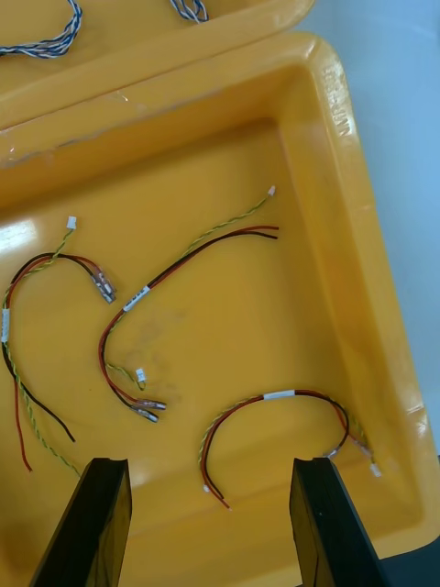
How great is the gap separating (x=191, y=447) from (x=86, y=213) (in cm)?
18.8

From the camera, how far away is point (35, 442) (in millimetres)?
270

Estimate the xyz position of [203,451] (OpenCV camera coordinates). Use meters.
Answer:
(-0.006, 0.122, 0.278)

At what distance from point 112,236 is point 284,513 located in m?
0.237

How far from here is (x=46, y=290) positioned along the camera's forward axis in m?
0.251

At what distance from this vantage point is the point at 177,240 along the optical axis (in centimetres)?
25.0

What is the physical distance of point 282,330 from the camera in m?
0.266

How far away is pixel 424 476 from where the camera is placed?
21.9 cm

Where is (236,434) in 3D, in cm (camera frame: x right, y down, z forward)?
(1.8, 10.8, 27.7)

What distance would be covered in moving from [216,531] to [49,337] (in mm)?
189

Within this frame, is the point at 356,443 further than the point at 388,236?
Yes

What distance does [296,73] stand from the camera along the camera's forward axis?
7.21 inches

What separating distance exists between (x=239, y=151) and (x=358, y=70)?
0.096m

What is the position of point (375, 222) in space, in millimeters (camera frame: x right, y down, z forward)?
(87, -38, 191)

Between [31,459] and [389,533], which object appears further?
[31,459]

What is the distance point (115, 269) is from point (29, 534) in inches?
8.81

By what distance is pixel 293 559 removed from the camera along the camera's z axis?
23.0 centimetres

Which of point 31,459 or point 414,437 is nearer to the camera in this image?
point 414,437

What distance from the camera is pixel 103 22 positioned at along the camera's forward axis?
224 millimetres

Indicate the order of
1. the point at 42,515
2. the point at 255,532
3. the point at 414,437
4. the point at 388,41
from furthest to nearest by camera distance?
the point at 42,515
the point at 255,532
the point at 388,41
the point at 414,437

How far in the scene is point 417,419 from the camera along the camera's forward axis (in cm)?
21.1

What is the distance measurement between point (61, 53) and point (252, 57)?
0.427 ft

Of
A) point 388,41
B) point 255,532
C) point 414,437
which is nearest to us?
point 414,437
